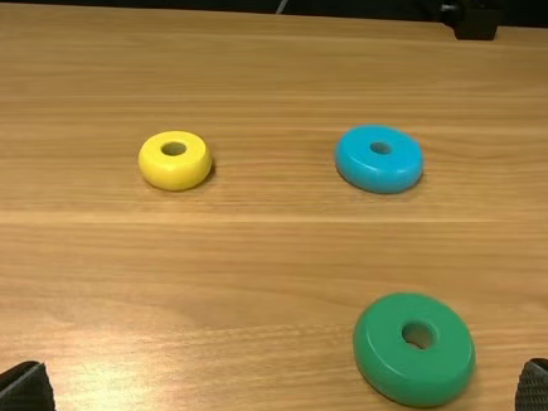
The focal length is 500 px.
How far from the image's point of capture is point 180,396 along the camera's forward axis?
0.22m

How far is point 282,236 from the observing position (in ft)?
0.99

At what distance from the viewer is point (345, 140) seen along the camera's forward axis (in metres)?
0.35

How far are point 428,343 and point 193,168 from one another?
0.588 feet

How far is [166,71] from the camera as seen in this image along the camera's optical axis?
1.491 feet

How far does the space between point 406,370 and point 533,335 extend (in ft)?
0.29

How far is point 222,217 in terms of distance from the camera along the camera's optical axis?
0.31 meters

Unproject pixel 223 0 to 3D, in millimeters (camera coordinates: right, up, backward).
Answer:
(-60, 244, -595)

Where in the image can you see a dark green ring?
(377,362)

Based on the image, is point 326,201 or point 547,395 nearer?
point 547,395

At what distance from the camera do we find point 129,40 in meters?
0.50

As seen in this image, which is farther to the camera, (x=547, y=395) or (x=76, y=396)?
(x=76, y=396)

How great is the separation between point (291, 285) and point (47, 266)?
0.14 meters

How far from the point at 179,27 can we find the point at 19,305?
0.37 metres

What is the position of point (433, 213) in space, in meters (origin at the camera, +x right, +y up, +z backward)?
(0.107, -0.006, -0.327)

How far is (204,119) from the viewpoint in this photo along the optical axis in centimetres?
39.9

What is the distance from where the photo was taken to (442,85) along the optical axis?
470mm

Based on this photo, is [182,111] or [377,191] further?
[182,111]
